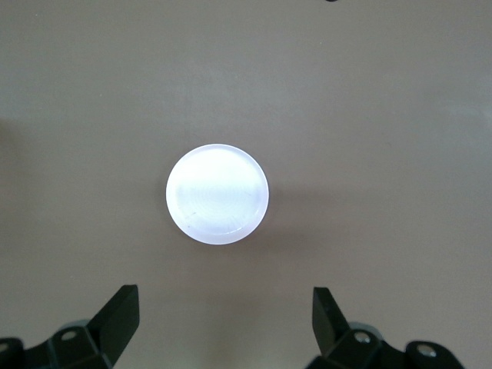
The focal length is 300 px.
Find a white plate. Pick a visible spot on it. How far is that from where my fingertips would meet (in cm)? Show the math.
Where the fingertips would meet: at (228, 294), depth: about 16.4 cm
White plate: at (217, 194), depth: about 55.6 cm
Ahead = object depth - fingertip depth = 55.6 - 16.4 = 39.2 cm
Right of the fingertips: about -4.7 cm
Down from the fingertips: about -4.3 cm
Straight-line distance = sqrt(ahead^2 + right^2 + down^2) = sqrt(39.2^2 + (-4.7)^2 + (-4.3)^2) = 39.7 cm
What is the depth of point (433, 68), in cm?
53.8
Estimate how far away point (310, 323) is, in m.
0.595
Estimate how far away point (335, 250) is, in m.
0.578
